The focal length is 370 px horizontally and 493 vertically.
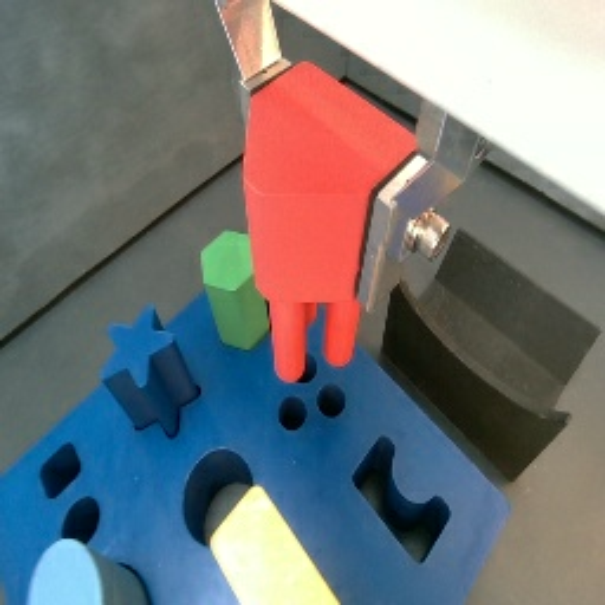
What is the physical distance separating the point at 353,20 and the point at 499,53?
1.29 inches

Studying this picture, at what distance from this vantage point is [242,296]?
235 millimetres

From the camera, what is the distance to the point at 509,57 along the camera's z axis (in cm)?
6.1

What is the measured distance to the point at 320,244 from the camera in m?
0.12

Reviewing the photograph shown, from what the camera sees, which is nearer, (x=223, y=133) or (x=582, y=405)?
(x=582, y=405)

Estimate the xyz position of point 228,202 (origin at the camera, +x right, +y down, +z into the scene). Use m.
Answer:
(-0.076, -0.087, 0.417)

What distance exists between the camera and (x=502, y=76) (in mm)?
63

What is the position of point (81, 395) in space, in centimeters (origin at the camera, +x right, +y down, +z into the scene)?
(-18.3, 5.8, 31.4)

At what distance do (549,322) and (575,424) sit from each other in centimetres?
5.9

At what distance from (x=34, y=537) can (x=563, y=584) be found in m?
0.32

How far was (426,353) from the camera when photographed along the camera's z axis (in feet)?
0.88

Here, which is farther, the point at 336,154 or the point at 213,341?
the point at 213,341

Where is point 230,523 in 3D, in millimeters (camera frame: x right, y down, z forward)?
(-21, 52, 116)

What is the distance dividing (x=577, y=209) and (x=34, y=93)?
0.53 meters

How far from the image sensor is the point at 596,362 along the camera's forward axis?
0.974ft

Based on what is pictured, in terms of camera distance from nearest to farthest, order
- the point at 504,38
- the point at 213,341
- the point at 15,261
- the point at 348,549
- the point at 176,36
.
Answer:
1. the point at 504,38
2. the point at 348,549
3. the point at 213,341
4. the point at 15,261
5. the point at 176,36

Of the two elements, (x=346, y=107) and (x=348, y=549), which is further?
(x=348, y=549)

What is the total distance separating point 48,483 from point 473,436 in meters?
0.29

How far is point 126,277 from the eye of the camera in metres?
0.37

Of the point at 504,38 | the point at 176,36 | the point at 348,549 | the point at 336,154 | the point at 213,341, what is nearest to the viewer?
the point at 504,38

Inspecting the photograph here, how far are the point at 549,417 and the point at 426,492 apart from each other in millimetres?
77

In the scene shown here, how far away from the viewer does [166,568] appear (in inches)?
7.99

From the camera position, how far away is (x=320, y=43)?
484mm
